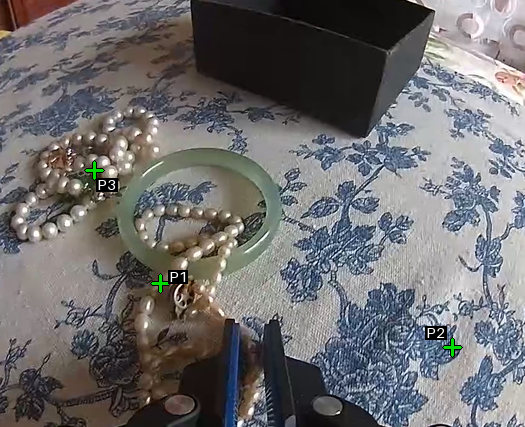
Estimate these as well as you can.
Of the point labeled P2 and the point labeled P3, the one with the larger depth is the point labeled P3.
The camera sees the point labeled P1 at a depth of 13.8 centimetres.
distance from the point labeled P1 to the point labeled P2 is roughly 11.9 centimetres
